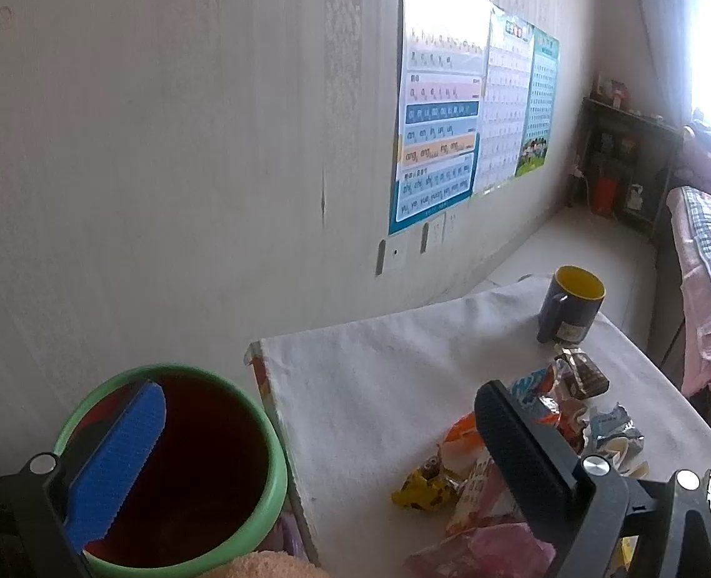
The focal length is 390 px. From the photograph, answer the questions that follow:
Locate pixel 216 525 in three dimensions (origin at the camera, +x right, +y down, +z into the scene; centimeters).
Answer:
(-15.7, 28.3, 37.0)

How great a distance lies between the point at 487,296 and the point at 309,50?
0.458 metres

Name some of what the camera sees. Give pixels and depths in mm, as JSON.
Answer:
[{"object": "green-rimmed bin", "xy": [280, 488], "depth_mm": 287}]

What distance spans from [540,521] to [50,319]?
51.5cm

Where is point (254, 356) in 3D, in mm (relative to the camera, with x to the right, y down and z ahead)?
(-122, 83, 454)

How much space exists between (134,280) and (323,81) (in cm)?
40.1

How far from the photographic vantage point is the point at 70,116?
0.964 ft

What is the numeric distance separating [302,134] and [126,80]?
0.928ft

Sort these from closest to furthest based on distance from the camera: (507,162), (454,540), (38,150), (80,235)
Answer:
(454,540)
(38,150)
(80,235)
(507,162)

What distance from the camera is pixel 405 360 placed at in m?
0.459

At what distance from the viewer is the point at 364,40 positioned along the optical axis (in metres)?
0.544

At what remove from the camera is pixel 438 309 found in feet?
1.788

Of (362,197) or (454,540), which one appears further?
(362,197)

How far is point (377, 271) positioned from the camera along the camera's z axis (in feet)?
2.841

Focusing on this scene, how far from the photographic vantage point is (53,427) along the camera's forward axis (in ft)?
1.347

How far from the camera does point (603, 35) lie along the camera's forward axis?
1.770 m

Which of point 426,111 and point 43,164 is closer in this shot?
point 43,164

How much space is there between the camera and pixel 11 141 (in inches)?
9.94
